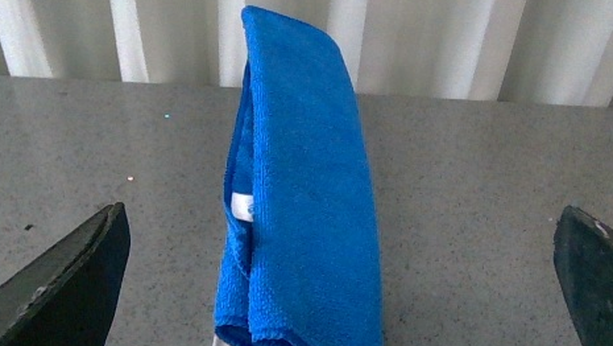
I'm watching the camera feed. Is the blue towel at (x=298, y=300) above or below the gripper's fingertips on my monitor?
below
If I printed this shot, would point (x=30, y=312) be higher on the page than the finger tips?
no
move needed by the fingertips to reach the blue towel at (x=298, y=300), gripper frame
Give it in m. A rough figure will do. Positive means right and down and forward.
[0.00, 0.15, 0.11]
